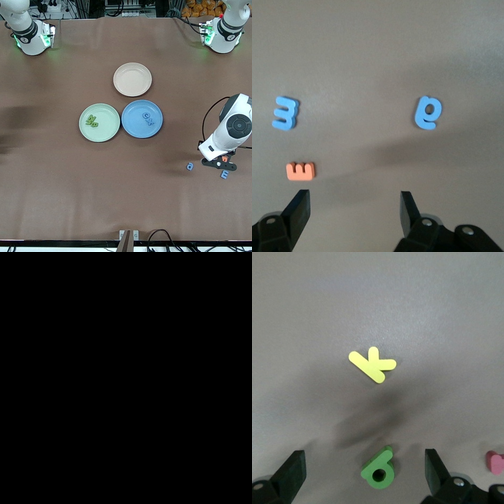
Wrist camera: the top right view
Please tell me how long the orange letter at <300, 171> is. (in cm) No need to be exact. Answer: 3 cm end to end.
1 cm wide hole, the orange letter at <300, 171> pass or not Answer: no
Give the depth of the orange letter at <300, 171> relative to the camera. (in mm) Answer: Its depth is about 244 mm.
